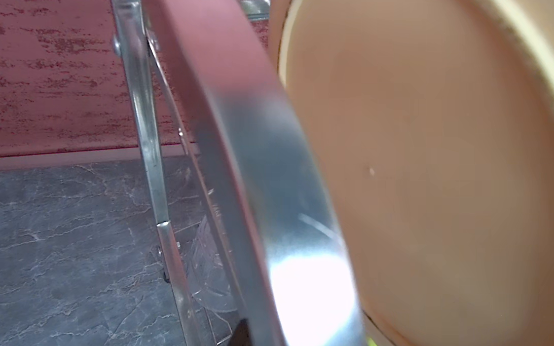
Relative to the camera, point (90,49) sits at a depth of 37.7 centimeters.
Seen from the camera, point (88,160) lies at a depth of 48.7 centimeters.
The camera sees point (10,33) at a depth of 34.2 centimeters.
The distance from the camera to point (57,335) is 38.3 centimeters.
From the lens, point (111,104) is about 45.1 centimeters away.
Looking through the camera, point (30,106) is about 42.5 centimeters away.
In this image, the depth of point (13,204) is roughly 43.8 centimeters.
